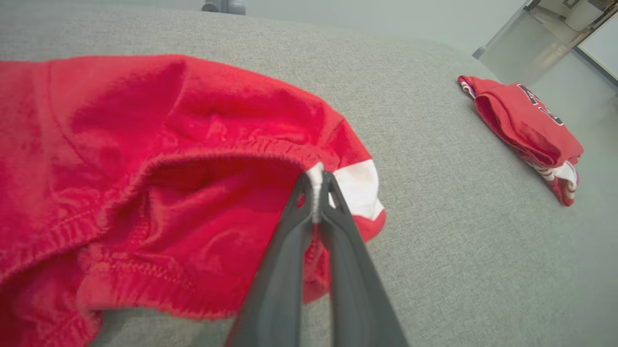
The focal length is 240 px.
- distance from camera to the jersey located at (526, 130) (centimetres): 28.5
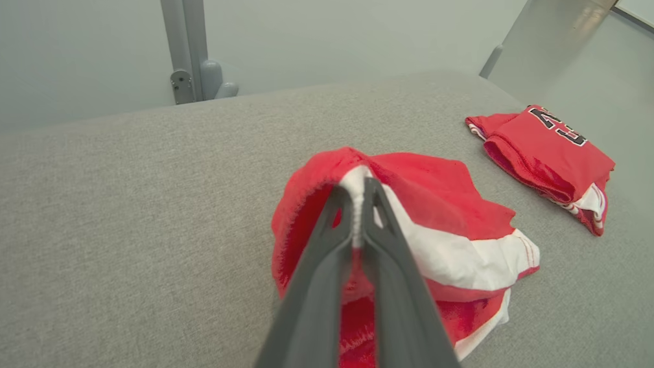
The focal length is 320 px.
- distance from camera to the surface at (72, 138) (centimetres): 31.3
